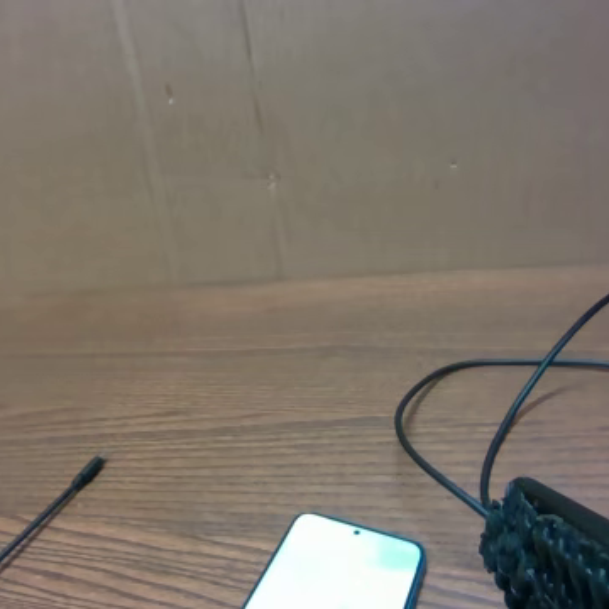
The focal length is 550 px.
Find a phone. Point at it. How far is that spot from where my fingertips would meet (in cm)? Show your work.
Where the fingertips would meet: pixel (233, 504), depth ≈ 9.5 cm
Phone: pixel (344, 565), depth ≈ 27.8 cm
Ahead = object depth − fingertip depth = 27.8 − 9.5 = 18.3 cm
Right of the fingertips ≈ 5.6 cm
Down from the fingertips ≈ 9.9 cm
Straight-line distance = √(ahead² + right² + down²) = √(18.3² + 5.6² + 9.9²) = 21.5 cm
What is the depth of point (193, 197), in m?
0.64
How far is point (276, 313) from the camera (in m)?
0.57
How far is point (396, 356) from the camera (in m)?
0.45
